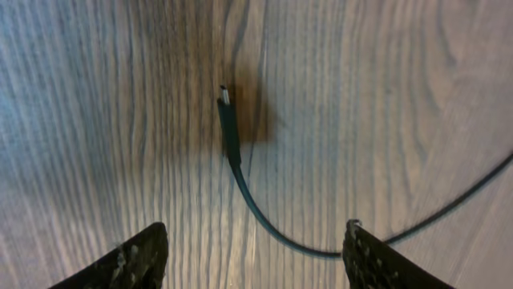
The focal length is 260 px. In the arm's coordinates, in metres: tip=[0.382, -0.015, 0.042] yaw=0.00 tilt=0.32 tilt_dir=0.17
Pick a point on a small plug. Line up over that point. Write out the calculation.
Small plug: at (225, 104)
Going straight down, the gripper lands at: (226, 172)
Gap right in the picture ≈ 0.001 m
Gap up in the picture ≈ 0.037 m
Picture right, in the arm's axes = (cos(yaw), sin(yaw)) = (cos(0.00), sin(0.00)) = (1.000, 0.000)
Picture up, in the arm's axes = (-sin(yaw), cos(yaw)) = (0.000, 1.000)
Move = gap right × picture right + gap up × picture up = 0.001 × (1.000, 0.000) + 0.037 × (0.000, 1.000) = (0.001, 0.037) m
New position = tip + move = (0.382, -0.015) + (0.001, 0.037) = (0.383, 0.022) m
Length of the move = √(0.001² + 0.037²) = 0.037 m
Lined up before the move (within 0.02 m)? 0.037 ≥ 0.02, so no
